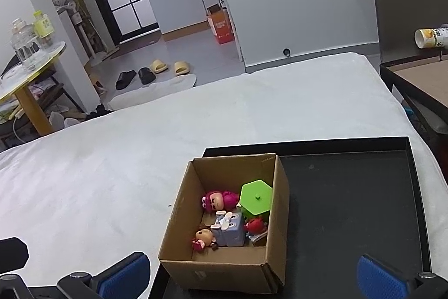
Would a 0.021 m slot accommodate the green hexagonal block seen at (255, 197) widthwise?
No.
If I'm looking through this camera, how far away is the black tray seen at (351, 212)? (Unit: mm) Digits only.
532
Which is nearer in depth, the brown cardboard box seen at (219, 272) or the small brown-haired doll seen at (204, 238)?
brown cardboard box
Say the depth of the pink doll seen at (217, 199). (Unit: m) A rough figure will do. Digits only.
0.57
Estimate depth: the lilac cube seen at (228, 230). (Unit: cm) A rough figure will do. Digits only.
51
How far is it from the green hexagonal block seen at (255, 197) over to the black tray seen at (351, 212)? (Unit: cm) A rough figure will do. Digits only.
17
